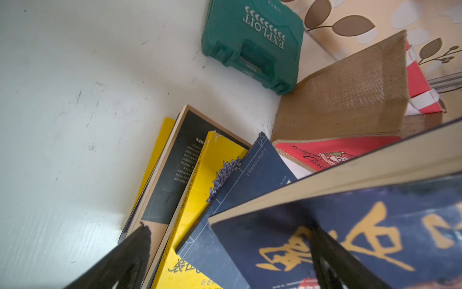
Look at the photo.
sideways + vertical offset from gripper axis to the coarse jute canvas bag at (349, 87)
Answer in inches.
right by 9.5in, then up by 1.5in
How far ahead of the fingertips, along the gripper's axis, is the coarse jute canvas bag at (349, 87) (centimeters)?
27.5cm
